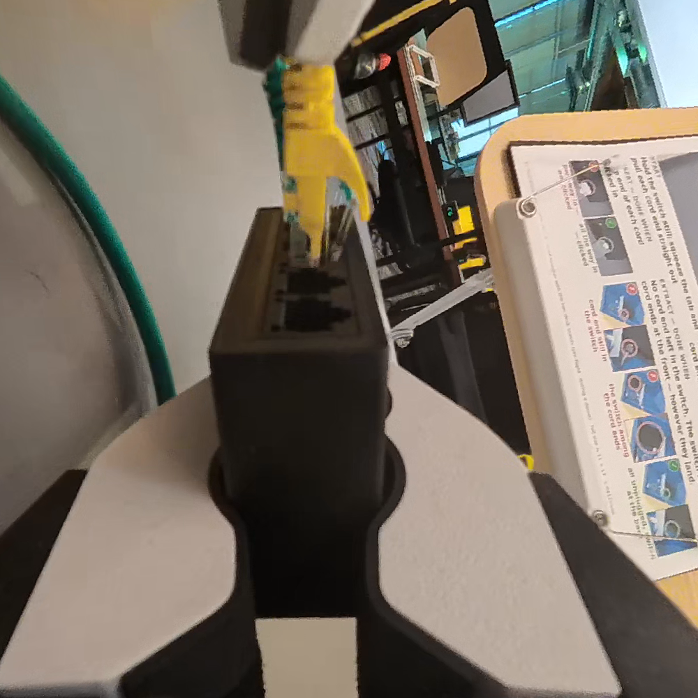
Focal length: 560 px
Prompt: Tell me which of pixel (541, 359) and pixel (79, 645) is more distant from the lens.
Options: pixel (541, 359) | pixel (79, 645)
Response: pixel (541, 359)

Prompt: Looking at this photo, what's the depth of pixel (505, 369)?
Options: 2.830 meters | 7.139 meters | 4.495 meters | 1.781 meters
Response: 1.781 meters

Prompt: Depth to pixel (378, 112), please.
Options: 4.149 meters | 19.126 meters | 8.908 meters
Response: 4.149 meters

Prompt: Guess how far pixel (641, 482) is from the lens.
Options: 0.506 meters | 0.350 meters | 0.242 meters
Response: 0.350 meters

